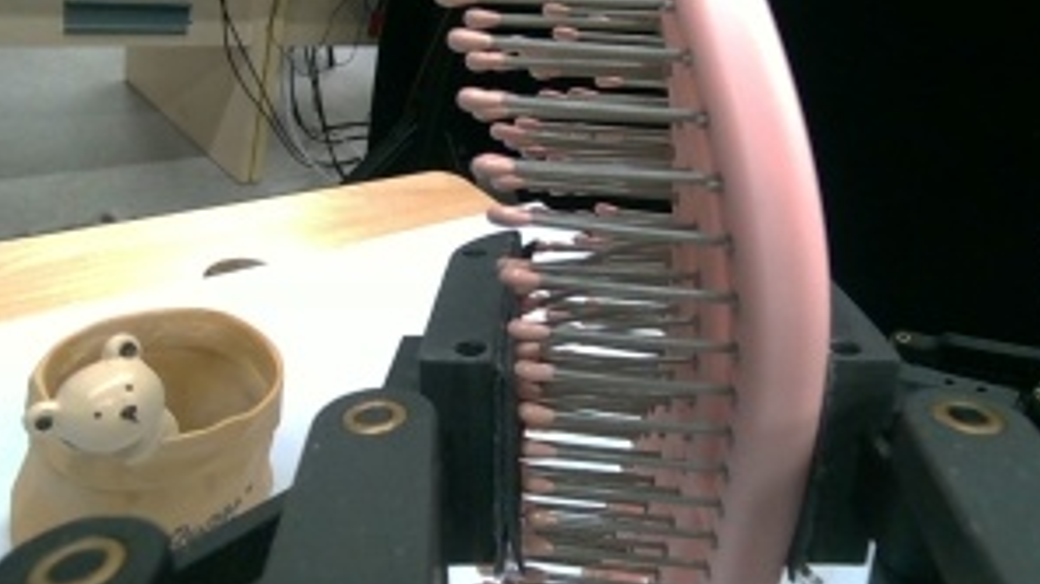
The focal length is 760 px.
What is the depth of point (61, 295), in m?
0.40
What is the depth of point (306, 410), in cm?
36.5
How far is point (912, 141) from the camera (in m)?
1.05
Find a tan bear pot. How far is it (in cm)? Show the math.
Position in the image: (173, 470)
Edge pixels: (26, 426), (274, 426)
Apparent size = 274 - 26 = 248 px
True size: about 7.6 cm
Distance from the camera = focal length * true size / apparent size = 760 * 7.6 / 248 = 23.3 cm
